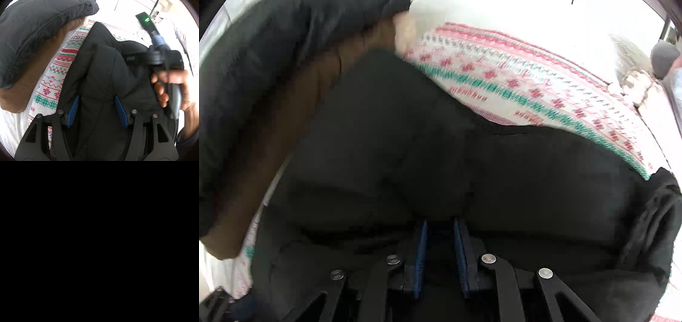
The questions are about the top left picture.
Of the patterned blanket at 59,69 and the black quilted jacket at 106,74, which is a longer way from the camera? As for the patterned blanket at 59,69 and the black quilted jacket at 106,74, the farther away is the patterned blanket.
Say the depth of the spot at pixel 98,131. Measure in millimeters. The spot at pixel 98,131 appears at a camera distance of 93 mm.
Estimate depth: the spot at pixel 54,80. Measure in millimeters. The estimated depth of the spot at pixel 54,80 from the camera is 153 mm.
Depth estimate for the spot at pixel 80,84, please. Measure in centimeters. The spot at pixel 80,84 sits 12.4 cm from the camera.
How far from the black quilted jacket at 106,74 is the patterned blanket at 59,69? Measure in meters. The vector from the patterned blanket at 59,69 to the black quilted jacket at 106,74 has a length of 0.117 m.
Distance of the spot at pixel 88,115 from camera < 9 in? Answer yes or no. Yes
